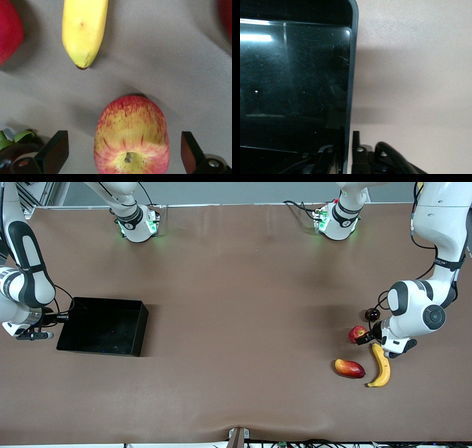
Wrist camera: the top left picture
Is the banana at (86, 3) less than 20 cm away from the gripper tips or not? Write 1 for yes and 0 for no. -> 1
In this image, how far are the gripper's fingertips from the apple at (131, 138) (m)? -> The apple at (131, 138) is 0.022 m away.
